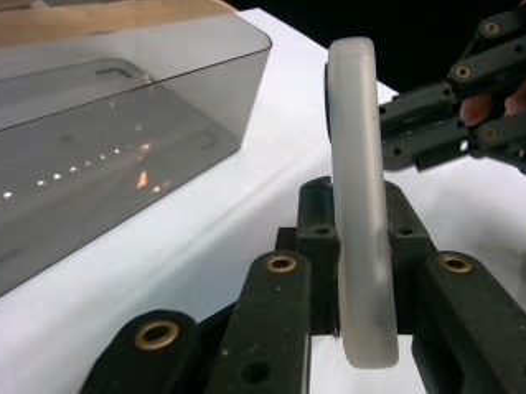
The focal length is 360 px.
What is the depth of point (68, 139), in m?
0.156
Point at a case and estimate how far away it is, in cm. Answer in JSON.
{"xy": [358, 164], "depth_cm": 8.4}
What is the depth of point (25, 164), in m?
0.145
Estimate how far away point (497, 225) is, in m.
0.382
